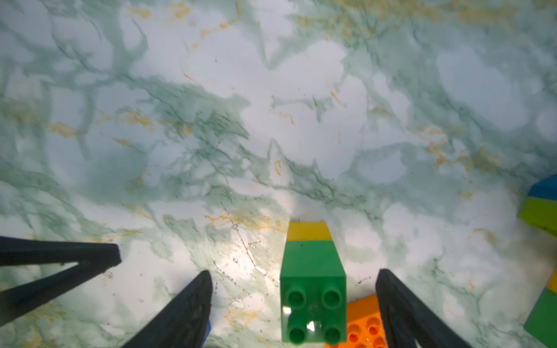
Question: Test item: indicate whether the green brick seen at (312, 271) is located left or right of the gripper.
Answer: Right

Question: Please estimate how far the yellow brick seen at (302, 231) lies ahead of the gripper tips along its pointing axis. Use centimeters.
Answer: 5.0 cm

